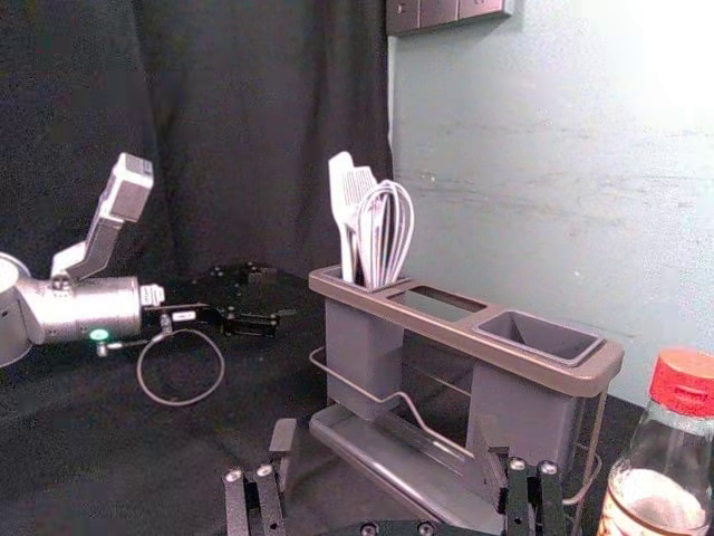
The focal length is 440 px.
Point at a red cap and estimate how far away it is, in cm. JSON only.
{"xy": [683, 380], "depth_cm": 20.8}
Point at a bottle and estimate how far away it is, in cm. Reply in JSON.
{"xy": [658, 482], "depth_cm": 23.0}
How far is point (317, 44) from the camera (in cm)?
86.1
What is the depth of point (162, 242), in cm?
84.1
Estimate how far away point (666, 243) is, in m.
0.67
